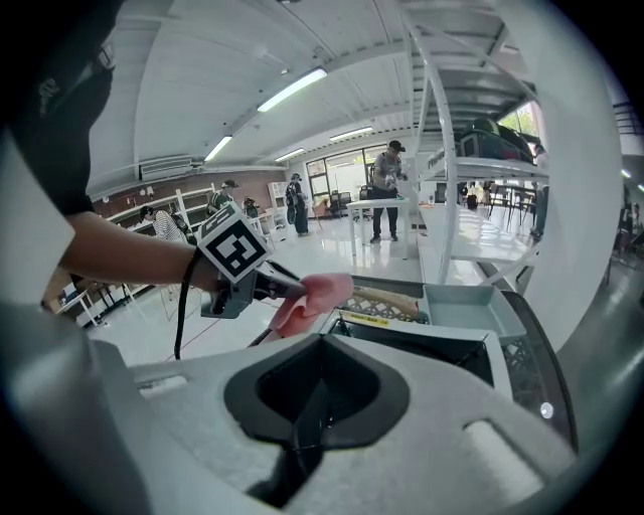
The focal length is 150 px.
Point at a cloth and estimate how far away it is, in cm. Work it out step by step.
Location: (314, 297)
Edges: (272, 329), (344, 274)
Size in the image = √((344 - 272)² + (329 - 274)²) = 91 px
Real size ≈ 16.2 cm
Distance from the camera = focal length × real size / size in the image = 150 × 16.2 / 91 = 26.7 cm
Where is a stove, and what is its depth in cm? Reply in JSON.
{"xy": [423, 347], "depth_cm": 15.4}
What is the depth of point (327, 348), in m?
0.093
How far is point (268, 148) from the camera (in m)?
3.927
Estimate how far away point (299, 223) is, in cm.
375.5
